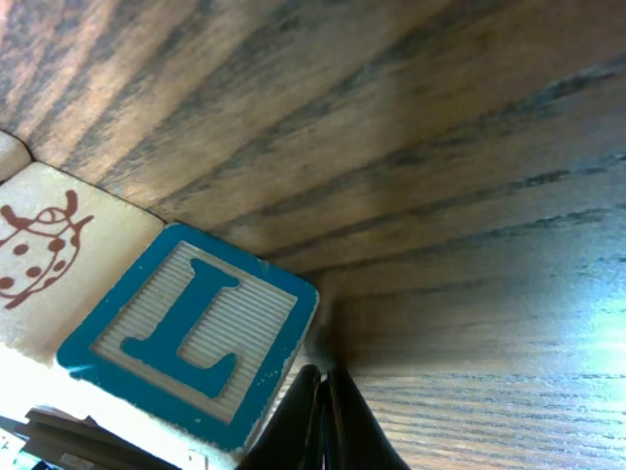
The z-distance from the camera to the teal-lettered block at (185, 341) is 0.07 metres.
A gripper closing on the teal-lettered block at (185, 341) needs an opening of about 0.03 metres.
